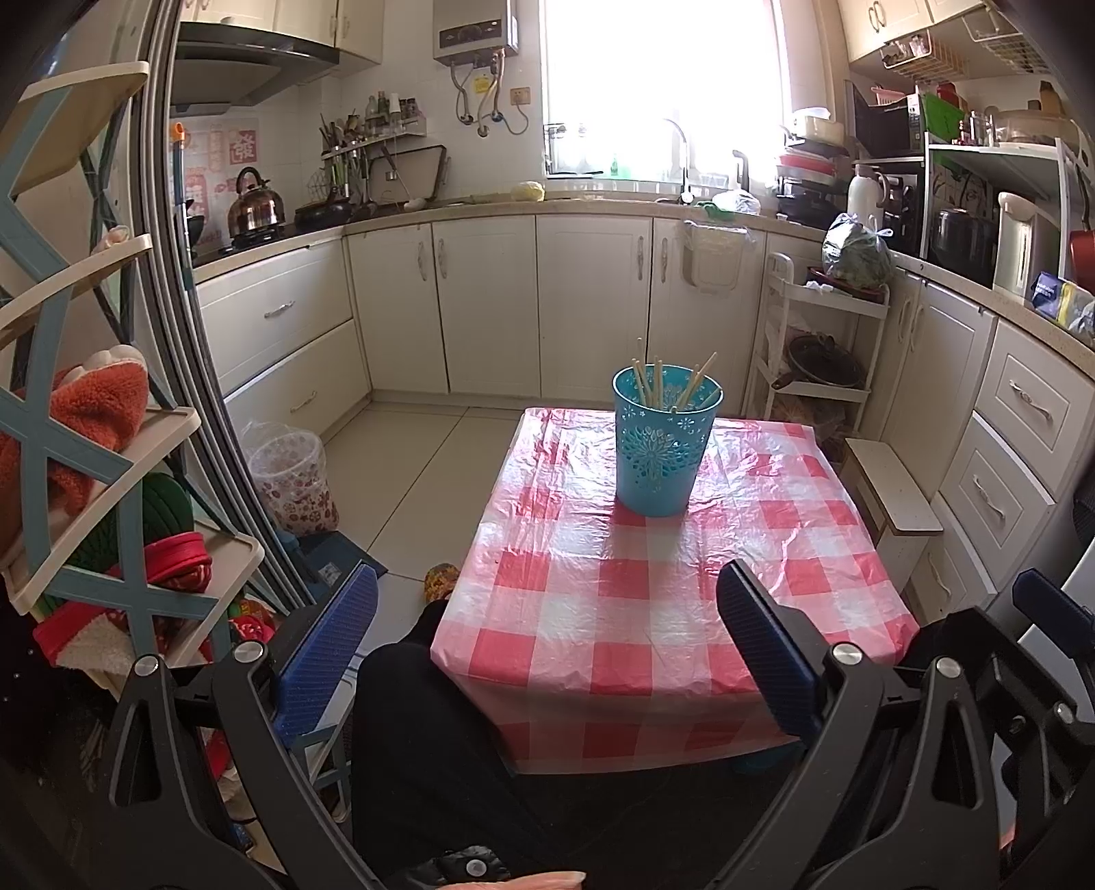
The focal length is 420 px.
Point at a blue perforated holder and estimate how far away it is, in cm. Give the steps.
Pixel: (662, 446)
Opposite edges: (616, 439), (704, 449)
Size in the image = √((704 - 616)² + (449 - 439)²) = 89 px
Real size ≈ 10.5 cm
Depth = focal length · real size / size in the image = 420 · 10.5 / 89 = 49.6 cm
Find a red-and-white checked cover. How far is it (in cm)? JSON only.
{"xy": [685, 603], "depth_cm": 40.1}
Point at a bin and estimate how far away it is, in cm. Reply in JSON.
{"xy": [295, 480], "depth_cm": 93.1}
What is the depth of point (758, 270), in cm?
113.9
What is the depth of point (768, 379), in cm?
111.6
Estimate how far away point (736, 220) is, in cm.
107.5
